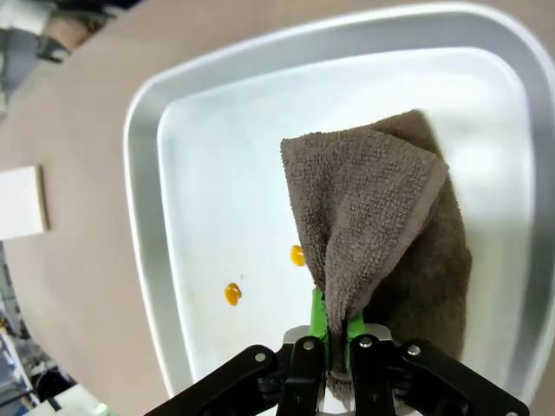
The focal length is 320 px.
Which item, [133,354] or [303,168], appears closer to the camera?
[303,168]

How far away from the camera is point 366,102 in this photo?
164 millimetres

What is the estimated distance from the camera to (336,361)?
0.361 feet

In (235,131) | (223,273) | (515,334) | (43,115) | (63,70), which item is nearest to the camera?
(515,334)

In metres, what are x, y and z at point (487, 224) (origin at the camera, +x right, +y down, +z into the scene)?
(0.114, 0.003, 0.141)

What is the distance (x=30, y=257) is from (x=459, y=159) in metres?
0.684

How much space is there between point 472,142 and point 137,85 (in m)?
0.266

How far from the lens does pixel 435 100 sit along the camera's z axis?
0.145m

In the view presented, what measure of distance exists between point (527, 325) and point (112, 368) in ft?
1.579

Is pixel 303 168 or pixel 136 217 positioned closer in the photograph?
pixel 303 168

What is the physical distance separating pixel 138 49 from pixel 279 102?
164 mm

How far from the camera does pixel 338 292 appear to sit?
0.364ft

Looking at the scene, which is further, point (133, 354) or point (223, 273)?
point (133, 354)

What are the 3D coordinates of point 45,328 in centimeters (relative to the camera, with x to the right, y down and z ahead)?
(-50.3, 24.5, 54.3)

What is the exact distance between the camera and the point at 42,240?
17.05 inches

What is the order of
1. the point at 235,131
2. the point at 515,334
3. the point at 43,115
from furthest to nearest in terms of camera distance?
the point at 43,115
the point at 235,131
the point at 515,334

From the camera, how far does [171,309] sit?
10.35 inches

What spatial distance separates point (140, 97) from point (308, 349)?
213mm

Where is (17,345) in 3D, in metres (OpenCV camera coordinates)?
(-1.727, 0.867, 1.507)

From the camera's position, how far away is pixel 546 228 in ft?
0.405

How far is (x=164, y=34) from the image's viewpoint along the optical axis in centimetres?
22.9

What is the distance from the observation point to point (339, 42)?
0.157 m

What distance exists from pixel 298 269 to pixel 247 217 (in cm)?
4.9
